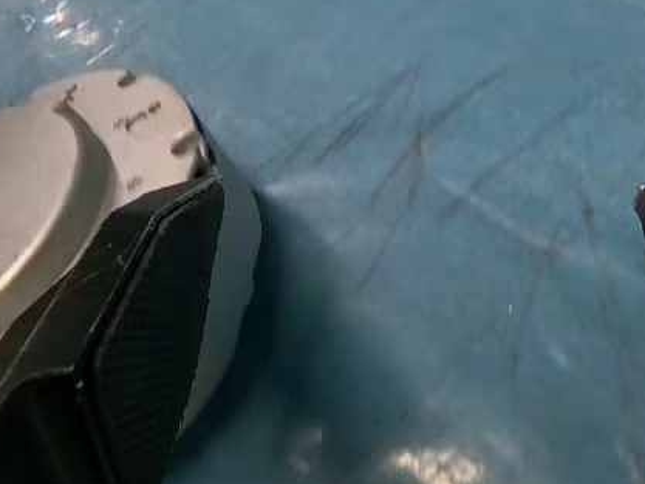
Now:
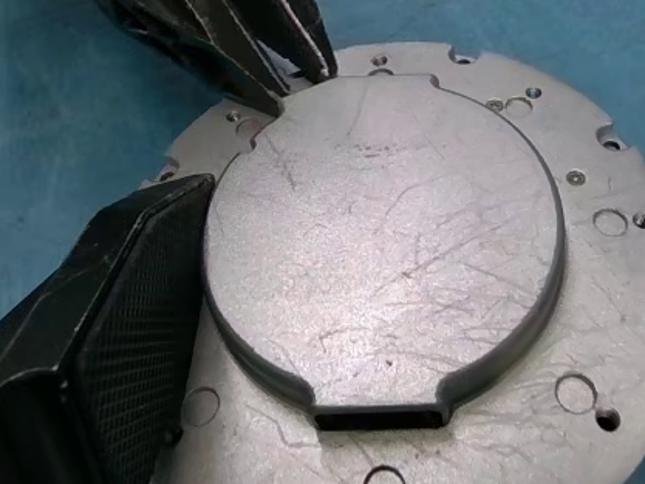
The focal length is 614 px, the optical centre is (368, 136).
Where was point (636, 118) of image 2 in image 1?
[296, 68]
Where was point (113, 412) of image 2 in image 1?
on the gripper
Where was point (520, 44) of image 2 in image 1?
[200, 47]
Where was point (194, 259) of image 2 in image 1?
out of view
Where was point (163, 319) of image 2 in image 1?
on the gripper
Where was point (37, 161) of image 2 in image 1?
out of view
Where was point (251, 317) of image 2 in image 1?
out of view
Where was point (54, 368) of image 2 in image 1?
on the gripper
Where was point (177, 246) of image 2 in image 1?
on the gripper
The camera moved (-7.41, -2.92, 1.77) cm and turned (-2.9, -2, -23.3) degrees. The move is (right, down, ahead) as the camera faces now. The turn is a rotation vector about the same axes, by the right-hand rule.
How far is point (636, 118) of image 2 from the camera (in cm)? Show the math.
Same point in image 1: (296, 68)
Lens distortion: small
Corrected for the turn = (296, 68) rotated by (2.9, 2, 23.3) degrees = (356, 19)
Parallax in x = 356 - 636 = -280 px
Pixels from centre = 356 - 368 = -12 px
Depth = (focal length * move right - pixels from centre * move ahead) / parallax = (614 * (-7.41) - (-12) * 1.77) / (-280) = (-4549.74 - (-21.24)) / (-280) = -4528.5 / (-280) = 16.2 cm
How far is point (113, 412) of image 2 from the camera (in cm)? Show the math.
Same point in image 1: it moves with the camera, so can't triangulate
Depth ~ 6.4 cm
